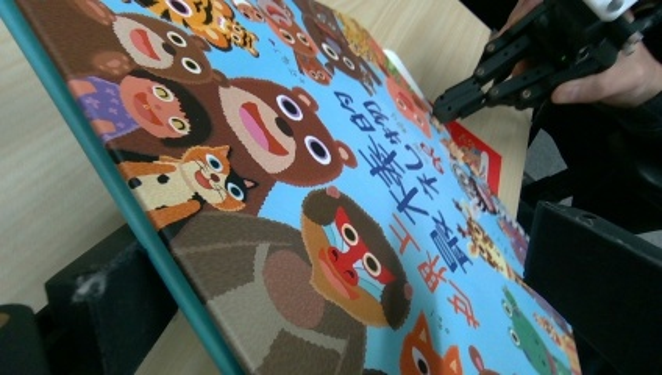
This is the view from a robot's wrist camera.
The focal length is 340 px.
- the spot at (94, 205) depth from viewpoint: 17.3 cm.
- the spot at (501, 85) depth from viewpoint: 25.8 cm.
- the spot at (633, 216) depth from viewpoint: 40.7 cm.
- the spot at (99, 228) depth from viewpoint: 17.0 cm.
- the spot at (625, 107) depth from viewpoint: 30.3 cm.
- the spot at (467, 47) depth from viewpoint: 42.3 cm.
